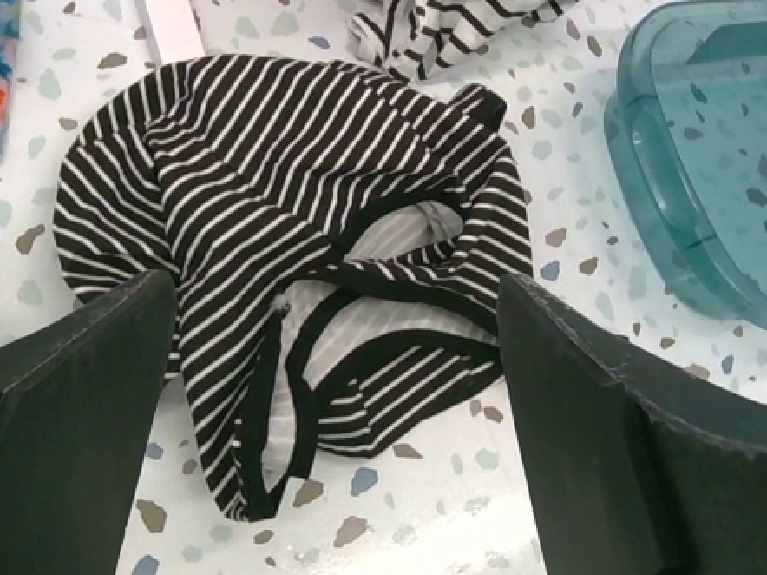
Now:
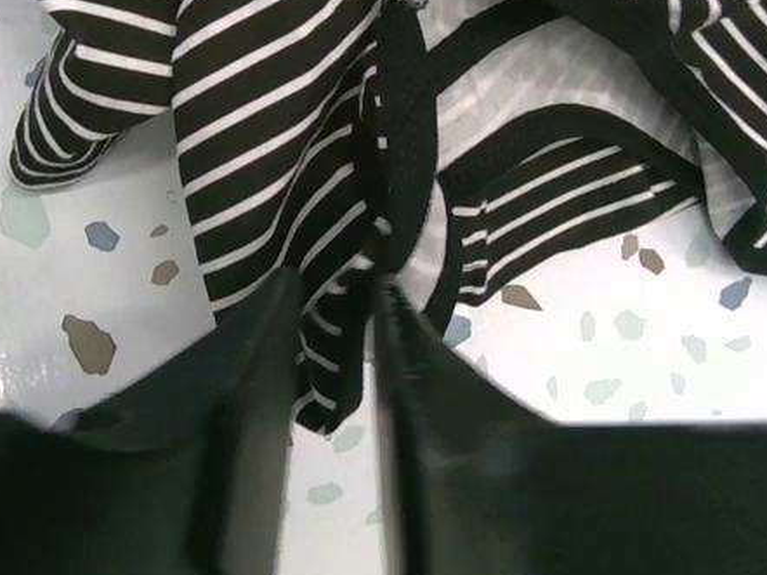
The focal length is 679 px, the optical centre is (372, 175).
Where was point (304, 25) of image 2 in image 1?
[233, 324]
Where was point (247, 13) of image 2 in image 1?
[207, 323]
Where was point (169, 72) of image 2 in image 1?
[178, 355]
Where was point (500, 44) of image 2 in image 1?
[340, 309]
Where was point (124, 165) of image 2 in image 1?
[163, 409]
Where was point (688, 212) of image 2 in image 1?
hidden
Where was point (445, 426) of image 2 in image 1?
on the gripper
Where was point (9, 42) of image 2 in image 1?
hidden
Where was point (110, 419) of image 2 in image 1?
on the gripper
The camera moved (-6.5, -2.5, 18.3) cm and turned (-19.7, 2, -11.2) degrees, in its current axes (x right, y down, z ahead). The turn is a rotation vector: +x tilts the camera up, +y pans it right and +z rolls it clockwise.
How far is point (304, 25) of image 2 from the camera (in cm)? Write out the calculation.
Match in image 1: (233, 324)
Lens distortion: small
With the camera's turn undone = (233, 324) rotated by (19.7, -2, 11.2) degrees = (206, 57)
Disparity in x = 206 − 304 = -98 px
Pixels from centre = 206 − 372 = -166 px
Depth = (focal length × move right − pixels from centre × move ahead) / disparity = (679 × (-6.5) − (-166) × 18.3) / (-98) = (-4413.5 − (-3037.8)) / (-98) = -1375.7 / (-98) = 14.0 cm
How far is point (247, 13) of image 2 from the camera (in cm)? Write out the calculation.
Match in image 1: (207, 323)
Lens distortion: small
With the camera's turn undone = (207, 323) rotated by (19.7, -2, 11.2) degrees = (180, 51)
Disparity in x = 180 − 247 = -67 px
Pixels from centre = 180 − 372 = -192 px
Depth = (focal length × move right − pixels from centre × move ahead) / disparity = (679 × (-6.5) − (-192) × 18.3) / (-67) = (-4413.5 − (-3513.6)) / (-67) = -899.9 / (-67) = 13.4 cm
